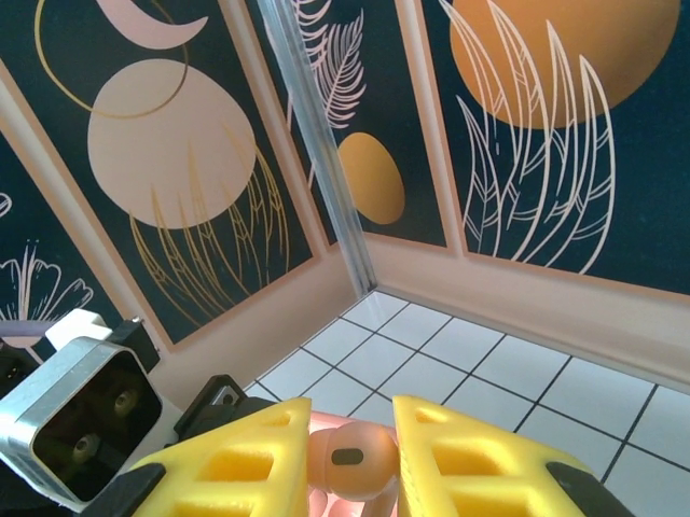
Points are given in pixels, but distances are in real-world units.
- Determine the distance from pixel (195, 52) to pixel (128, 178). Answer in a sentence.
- It comes to 8.7 in.
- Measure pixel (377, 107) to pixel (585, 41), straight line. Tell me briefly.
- Close to 12.5 in.
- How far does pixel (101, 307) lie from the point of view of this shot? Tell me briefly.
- Looks like 25.1 in.
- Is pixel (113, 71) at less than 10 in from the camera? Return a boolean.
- False
